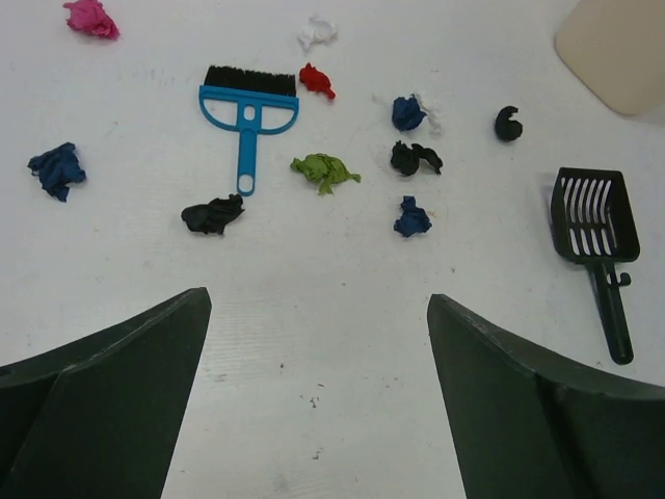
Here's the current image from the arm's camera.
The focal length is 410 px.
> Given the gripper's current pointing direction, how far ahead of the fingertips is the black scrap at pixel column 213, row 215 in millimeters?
184 millimeters forward.
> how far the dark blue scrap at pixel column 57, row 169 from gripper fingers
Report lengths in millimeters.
Estimated at 333 millimeters.
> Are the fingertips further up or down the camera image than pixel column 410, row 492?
In the camera image, the fingertips appear further up.
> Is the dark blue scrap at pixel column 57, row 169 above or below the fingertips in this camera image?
In the camera image, the dark blue scrap at pixel column 57, row 169 is above the fingertips.
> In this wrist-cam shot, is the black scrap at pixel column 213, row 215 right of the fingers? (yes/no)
No.
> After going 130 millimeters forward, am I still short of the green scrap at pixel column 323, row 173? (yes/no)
Yes.
